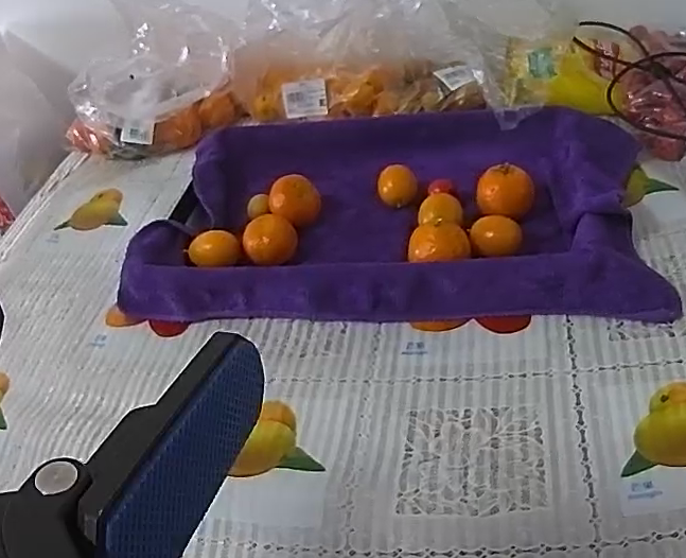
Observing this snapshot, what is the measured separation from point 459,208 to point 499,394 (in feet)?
0.503

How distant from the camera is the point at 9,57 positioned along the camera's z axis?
732 mm

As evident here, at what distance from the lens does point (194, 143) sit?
688 millimetres

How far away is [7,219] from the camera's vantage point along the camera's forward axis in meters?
0.809

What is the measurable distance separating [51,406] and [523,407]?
1.066ft

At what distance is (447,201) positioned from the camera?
0.469 m

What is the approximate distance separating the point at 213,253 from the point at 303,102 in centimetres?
23.5

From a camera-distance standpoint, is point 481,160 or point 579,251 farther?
point 481,160

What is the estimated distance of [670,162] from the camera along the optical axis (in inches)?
19.38

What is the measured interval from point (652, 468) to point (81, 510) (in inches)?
11.92

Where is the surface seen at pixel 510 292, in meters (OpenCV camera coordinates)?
(0.105, 0.009, 0.405)

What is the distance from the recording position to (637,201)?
1.530 feet

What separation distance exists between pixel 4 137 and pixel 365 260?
0.549 m

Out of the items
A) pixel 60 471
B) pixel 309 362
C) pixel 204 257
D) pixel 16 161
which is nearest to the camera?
pixel 60 471

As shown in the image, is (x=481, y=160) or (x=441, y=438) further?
(x=481, y=160)

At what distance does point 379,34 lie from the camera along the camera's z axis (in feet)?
1.864

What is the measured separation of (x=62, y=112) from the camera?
879 mm

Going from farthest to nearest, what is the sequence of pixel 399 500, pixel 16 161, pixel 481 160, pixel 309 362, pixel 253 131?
pixel 16 161, pixel 253 131, pixel 481 160, pixel 309 362, pixel 399 500

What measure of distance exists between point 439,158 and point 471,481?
12.49 inches

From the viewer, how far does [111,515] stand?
79 mm

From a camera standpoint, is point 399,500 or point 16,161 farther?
point 16,161

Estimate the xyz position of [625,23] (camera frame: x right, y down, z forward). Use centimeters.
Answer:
(30.4, -28.0, 63.0)

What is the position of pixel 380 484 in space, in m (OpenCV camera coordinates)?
(0.015, 0.110, 0.342)
